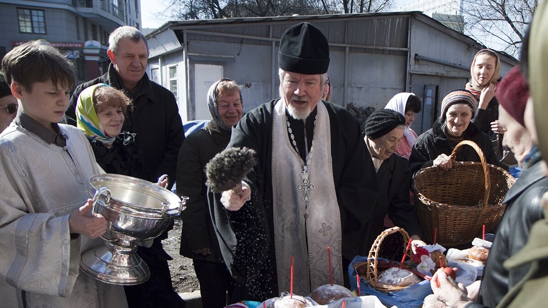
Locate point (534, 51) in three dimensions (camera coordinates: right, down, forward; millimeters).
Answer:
(467, -183, 666)

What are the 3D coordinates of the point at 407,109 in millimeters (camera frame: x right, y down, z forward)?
(1454, -487, 4043)

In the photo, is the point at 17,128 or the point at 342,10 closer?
the point at 17,128

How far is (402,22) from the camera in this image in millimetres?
13438

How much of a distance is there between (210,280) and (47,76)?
68.3 inches

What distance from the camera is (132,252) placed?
191 cm

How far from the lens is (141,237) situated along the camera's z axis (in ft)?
5.62

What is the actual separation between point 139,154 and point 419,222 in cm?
208

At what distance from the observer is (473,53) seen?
14633mm

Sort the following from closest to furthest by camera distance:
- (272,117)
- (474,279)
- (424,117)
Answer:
(474,279) → (272,117) → (424,117)

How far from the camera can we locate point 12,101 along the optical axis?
245 centimetres

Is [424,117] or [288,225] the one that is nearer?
[288,225]

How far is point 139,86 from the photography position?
118 inches

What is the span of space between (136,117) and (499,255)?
8.50 ft

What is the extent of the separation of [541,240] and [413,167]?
2.42 meters

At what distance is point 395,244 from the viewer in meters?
2.42

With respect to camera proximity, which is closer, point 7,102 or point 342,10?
point 7,102

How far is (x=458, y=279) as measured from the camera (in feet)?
6.14

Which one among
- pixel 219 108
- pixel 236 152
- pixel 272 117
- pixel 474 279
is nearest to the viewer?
pixel 236 152

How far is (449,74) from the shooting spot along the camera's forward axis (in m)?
14.5

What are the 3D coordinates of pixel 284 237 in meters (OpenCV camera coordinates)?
(0.06, 0.50, 2.21)

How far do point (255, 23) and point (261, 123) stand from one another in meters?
9.88

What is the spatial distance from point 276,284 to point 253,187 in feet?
2.15
